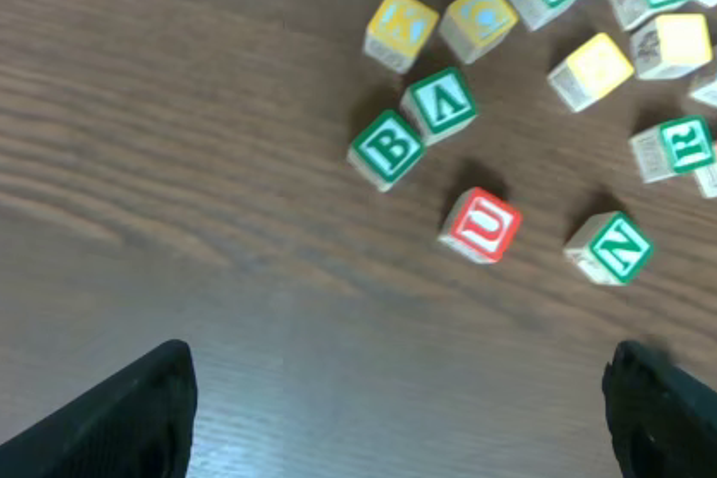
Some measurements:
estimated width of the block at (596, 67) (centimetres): 4.1
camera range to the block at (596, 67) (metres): 0.316
